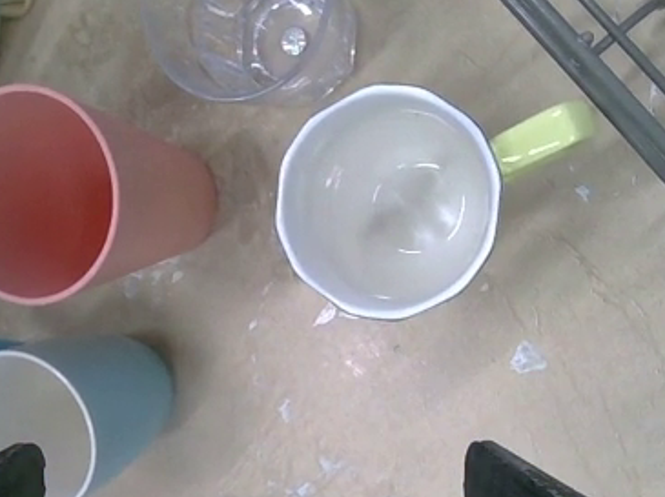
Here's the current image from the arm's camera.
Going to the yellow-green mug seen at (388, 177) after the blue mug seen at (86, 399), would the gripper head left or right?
Right.
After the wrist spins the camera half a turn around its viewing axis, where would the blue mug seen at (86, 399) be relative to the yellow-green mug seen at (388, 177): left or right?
Right.
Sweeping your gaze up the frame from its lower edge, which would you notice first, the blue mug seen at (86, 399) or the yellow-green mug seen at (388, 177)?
The blue mug.
